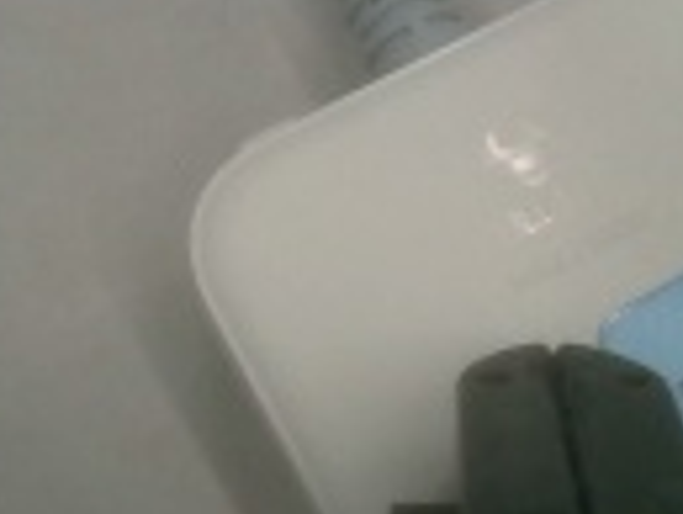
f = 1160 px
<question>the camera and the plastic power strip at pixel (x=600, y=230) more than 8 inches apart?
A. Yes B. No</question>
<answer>B.</answer>
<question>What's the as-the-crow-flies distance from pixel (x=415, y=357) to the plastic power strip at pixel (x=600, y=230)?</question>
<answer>0.9 inches</answer>
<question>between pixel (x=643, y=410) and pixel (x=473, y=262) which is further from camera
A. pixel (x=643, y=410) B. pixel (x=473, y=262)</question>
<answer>B.</answer>
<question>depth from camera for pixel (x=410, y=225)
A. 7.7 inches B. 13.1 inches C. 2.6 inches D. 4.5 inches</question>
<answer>D.</answer>
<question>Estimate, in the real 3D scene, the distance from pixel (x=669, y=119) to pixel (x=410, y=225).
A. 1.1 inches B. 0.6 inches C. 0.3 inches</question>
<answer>A.</answer>
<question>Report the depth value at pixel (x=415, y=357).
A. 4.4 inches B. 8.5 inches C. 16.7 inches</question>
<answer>A.</answer>
